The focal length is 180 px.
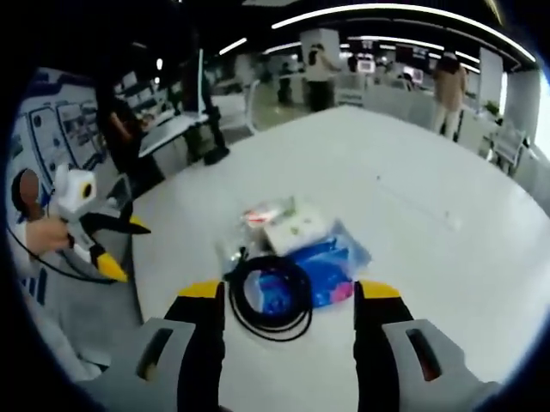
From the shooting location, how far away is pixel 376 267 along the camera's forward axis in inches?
9.74

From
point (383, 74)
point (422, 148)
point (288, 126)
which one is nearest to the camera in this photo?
point (422, 148)

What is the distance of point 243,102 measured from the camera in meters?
1.770

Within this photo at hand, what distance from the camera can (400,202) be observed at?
1.112 feet

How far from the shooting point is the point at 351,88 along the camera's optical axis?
2.338m

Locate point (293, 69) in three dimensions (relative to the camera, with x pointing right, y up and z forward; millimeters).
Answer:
(215, 3324, 3765)

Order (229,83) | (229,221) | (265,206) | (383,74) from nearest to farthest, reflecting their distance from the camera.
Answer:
1. (265,206)
2. (229,221)
3. (383,74)
4. (229,83)

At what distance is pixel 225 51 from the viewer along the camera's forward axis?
130.40 inches

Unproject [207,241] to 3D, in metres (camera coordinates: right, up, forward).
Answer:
(-0.152, -0.081, 0.330)

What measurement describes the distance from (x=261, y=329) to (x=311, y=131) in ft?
2.155

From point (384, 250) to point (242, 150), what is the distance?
53.6cm

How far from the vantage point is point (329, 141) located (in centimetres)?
58.7

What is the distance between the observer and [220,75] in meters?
3.689

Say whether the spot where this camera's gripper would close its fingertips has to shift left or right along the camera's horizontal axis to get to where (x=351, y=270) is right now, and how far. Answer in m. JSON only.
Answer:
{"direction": "right", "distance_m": 0.077}

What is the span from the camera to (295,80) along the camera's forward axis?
357.2cm

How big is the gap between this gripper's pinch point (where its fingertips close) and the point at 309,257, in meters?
0.116

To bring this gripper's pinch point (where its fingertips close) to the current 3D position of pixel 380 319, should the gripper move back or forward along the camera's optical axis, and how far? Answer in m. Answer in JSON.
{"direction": "back", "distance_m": 0.069}

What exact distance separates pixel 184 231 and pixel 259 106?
4656mm

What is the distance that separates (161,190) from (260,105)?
459.2cm

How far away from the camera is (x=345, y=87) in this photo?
7.840 ft

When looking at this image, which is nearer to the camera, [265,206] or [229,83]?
[265,206]

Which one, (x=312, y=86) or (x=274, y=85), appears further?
(x=274, y=85)

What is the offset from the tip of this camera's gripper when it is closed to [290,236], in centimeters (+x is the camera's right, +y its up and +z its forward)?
(-0.3, 0.7, 11.4)

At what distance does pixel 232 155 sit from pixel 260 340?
54.9 centimetres

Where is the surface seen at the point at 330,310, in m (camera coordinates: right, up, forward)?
(0.062, -0.151, 0.212)

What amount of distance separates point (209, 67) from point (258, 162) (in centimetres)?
482.3

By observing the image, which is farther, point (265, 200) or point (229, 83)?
point (229, 83)
